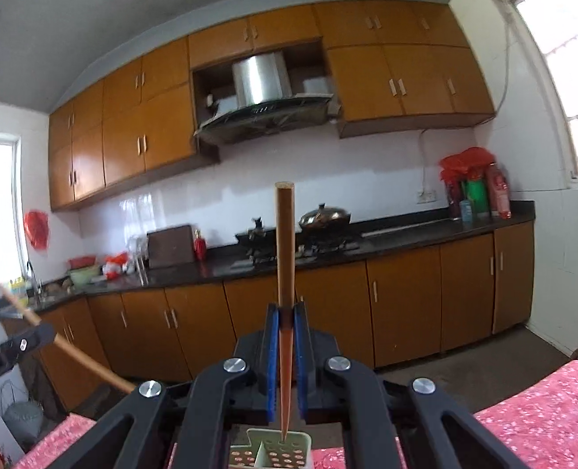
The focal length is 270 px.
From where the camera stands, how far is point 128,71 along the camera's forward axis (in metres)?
1.582

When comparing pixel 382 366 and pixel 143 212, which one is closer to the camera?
pixel 382 366

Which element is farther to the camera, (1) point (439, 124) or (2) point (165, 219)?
(2) point (165, 219)

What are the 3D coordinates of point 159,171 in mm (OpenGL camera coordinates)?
(-899, 446, -1720)

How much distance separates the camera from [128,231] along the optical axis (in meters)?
2.108

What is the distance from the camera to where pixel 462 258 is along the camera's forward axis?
50.23 inches

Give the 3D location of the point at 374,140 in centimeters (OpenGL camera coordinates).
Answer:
(61.3, 68.2, -182.6)

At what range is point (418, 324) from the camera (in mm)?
1344

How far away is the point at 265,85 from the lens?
1.552 metres

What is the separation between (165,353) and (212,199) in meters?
1.151

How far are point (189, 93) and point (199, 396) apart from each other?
1.893 meters

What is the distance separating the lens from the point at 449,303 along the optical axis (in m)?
1.310

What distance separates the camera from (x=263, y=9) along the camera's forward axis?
1.491m

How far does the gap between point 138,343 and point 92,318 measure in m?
0.458

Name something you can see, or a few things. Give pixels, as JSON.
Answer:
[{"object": "chopstick", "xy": [285, 274]}]

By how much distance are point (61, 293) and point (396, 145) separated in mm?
2778

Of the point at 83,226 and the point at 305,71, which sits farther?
the point at 83,226

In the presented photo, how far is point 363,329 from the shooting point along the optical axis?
1.378 m
